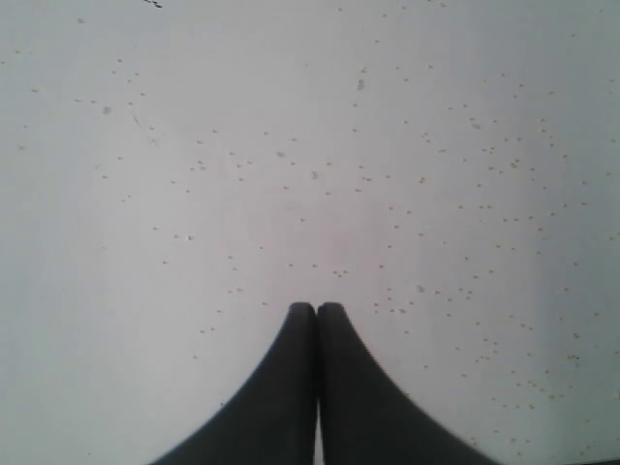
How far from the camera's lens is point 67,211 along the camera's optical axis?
0.929 ft

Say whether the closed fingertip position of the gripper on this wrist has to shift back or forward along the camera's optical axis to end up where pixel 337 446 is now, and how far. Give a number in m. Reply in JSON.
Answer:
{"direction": "back", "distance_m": 0.056}

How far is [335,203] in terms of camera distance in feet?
0.928

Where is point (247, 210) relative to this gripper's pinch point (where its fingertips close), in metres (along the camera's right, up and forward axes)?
(-0.038, 0.032, 0.163)

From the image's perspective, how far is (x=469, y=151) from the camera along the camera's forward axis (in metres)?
0.282

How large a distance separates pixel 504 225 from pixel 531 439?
12.7 cm

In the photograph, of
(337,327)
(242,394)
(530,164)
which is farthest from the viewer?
(530,164)

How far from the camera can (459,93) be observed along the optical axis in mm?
281

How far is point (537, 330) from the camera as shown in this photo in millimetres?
283

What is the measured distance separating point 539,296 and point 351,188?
0.127 m

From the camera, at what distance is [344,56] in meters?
0.281

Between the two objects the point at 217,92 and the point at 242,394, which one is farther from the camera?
the point at 217,92

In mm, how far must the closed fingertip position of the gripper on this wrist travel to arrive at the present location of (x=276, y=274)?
166

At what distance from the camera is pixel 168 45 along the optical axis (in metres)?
0.282

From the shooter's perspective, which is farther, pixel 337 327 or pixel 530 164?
pixel 530 164

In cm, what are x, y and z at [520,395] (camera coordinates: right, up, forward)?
(12.5, -10.9, 28.4)

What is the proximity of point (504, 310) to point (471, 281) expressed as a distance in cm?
2.6

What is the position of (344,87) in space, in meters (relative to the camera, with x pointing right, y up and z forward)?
(0.021, 0.073, 0.282)

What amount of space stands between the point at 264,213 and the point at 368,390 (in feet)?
0.690

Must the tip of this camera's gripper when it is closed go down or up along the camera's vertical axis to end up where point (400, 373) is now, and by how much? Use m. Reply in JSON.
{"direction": "down", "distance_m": 0.065}

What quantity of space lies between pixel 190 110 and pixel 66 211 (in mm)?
94

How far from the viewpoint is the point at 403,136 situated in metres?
0.282

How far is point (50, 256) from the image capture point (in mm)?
284

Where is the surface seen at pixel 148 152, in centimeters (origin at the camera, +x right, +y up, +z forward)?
(-9.5, 3.5, 28.3)

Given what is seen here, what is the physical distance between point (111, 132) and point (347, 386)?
0.817 ft

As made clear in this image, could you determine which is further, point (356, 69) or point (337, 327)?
point (356, 69)

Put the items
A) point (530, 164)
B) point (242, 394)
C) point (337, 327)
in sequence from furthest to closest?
point (530, 164), point (337, 327), point (242, 394)
